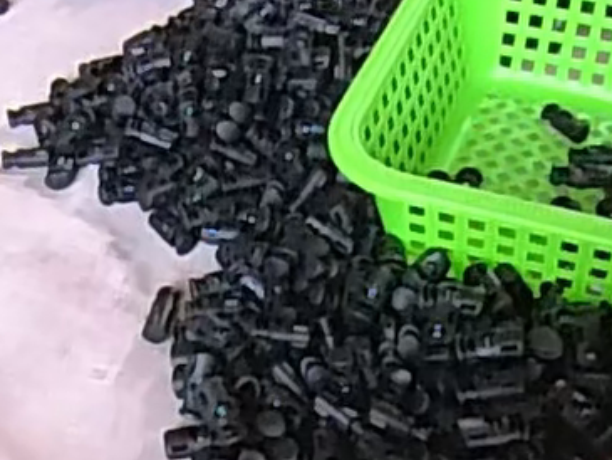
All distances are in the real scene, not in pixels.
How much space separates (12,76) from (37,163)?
97mm

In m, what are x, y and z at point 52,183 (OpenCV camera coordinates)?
(-0.130, -0.024, 0.550)

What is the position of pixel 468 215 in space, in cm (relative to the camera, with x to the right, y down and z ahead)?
(6.9, -0.6, 45.7)

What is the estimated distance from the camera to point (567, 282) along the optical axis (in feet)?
1.533

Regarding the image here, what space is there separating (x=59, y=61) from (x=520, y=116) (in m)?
0.279

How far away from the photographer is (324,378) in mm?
434

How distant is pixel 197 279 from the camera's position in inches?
19.71

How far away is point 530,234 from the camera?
1.477 feet

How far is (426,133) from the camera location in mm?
551

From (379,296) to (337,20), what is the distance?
0.601ft

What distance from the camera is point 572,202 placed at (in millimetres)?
537

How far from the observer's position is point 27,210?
1.754ft

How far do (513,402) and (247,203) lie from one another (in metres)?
0.178

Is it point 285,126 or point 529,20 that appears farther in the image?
point 529,20

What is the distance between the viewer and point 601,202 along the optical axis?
52.6 centimetres

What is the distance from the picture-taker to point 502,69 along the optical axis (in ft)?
2.024

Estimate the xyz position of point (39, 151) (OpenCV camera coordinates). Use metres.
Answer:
(-0.142, -0.042, 0.571)

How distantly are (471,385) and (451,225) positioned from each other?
0.083m

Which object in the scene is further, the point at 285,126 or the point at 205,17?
the point at 205,17

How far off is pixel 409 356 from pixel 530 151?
0.182 m
